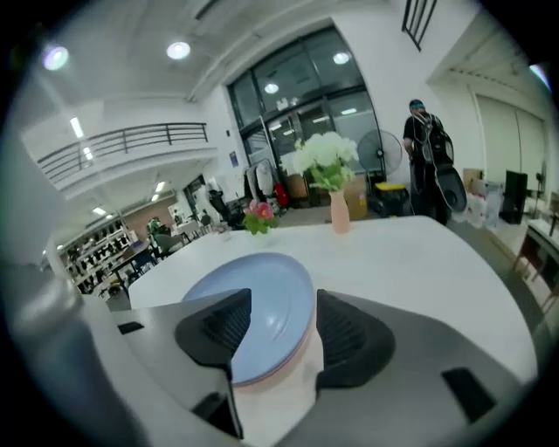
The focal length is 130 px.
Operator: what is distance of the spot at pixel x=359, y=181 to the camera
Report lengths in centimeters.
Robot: 250.5
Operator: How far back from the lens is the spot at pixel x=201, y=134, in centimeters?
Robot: 386.1
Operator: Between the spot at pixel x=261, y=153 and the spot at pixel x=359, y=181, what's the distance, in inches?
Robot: 117.4
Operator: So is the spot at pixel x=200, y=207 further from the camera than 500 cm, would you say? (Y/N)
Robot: Y.
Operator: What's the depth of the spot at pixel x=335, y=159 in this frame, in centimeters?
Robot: 28.1
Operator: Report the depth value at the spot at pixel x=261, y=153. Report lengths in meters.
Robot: 3.842
